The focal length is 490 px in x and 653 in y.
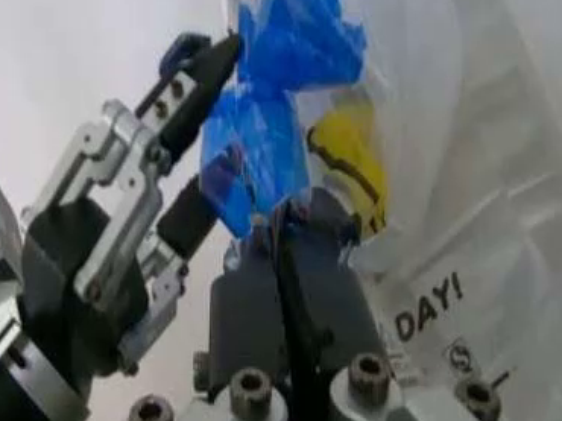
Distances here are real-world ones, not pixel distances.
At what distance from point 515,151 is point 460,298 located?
0.328 feet

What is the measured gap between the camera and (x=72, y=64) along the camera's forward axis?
1.724 feet

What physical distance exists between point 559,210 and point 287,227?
0.348 metres

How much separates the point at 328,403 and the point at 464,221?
0.366 metres

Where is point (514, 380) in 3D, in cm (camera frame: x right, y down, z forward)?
(20.0, 11.1, 44.7)

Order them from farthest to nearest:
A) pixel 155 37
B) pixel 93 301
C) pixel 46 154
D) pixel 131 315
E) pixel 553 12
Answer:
pixel 46 154
pixel 155 37
pixel 553 12
pixel 131 315
pixel 93 301

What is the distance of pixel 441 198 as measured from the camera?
1.410 feet

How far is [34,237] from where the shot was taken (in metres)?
0.178

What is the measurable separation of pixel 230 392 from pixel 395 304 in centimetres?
36.3

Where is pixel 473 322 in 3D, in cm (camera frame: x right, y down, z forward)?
(16.2, 7.3, 44.0)

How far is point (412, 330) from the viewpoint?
17.09 inches

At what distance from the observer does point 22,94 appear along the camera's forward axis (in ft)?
1.832

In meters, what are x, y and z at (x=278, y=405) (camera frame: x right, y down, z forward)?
(-0.001, 0.026, 0.087)

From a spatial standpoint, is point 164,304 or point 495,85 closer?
point 164,304

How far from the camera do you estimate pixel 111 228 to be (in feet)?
0.604

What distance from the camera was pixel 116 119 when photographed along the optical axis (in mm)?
185

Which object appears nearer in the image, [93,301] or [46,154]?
[93,301]

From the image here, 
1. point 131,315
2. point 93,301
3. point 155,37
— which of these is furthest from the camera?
point 155,37

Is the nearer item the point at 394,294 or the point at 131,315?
the point at 131,315

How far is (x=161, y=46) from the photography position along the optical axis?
0.488 metres

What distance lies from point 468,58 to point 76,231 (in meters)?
0.311

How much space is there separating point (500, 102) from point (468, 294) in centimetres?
12.1

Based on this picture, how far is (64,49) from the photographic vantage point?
0.523 meters
